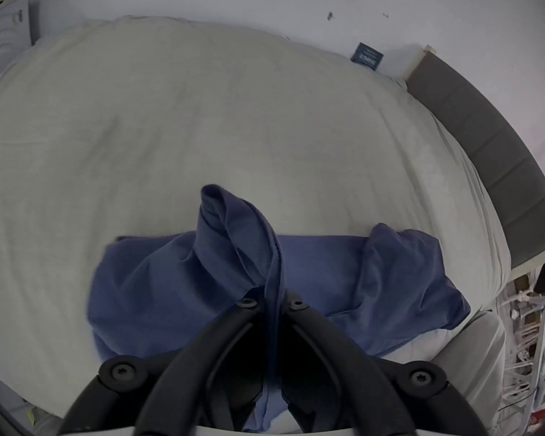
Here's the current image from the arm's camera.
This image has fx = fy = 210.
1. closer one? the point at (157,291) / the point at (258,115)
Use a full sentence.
Out of the point at (157,291) and the point at (258,115), closest to the camera is the point at (157,291).
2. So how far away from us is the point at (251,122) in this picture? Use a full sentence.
In this image, the depth of the point at (251,122) is roughly 303 millimetres.
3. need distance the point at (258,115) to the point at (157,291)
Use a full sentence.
Taking depth into account, the point at (258,115) and the point at (157,291) are 295 millimetres apart.
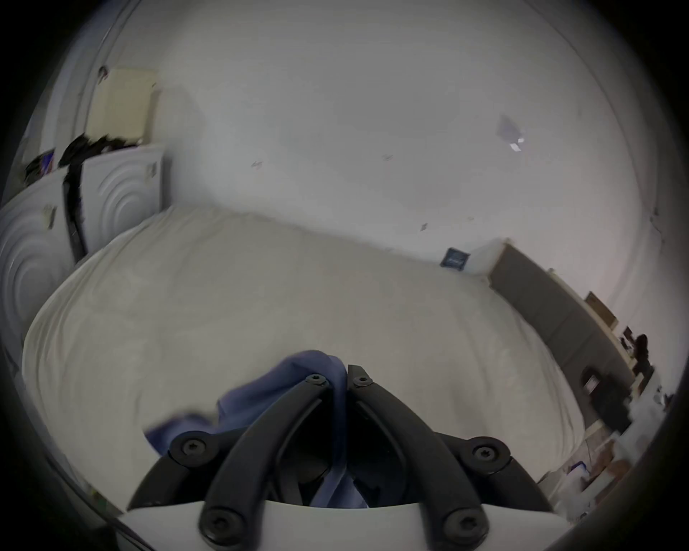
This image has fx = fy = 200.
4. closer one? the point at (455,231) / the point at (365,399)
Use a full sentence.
Out of the point at (455,231) and the point at (365,399), closest to the camera is the point at (365,399).
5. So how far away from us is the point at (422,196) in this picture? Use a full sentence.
In this image, the depth of the point at (422,196) is roughly 1012 millimetres.
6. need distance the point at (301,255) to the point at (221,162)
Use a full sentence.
Taking depth into account, the point at (301,255) and the point at (221,162) are 774 millimetres apart.
